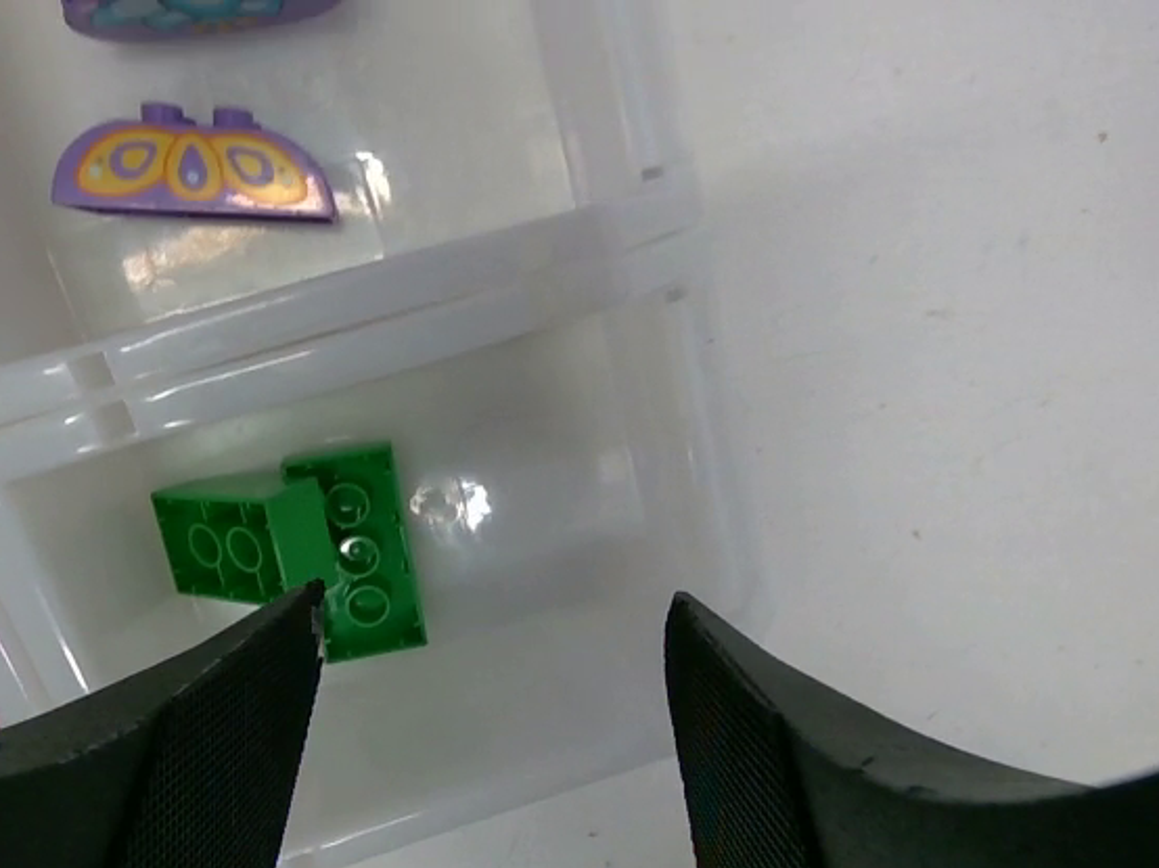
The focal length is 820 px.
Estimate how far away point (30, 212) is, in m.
0.208
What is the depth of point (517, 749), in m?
0.205
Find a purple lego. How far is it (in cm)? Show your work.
Position in the image: (170, 166)
Endpoints: (62, 154), (317, 165)
Span in the image = √((317 − 62)² + (165 − 154)²) = 255 px
True span ≈ 5.6 cm
Depth = focal length × true span ÷ span in the image = 820 × 5.6 ÷ 255 = 18.0 cm
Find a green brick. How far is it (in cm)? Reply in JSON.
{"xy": [243, 534], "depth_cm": 21.9}
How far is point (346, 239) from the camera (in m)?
0.227
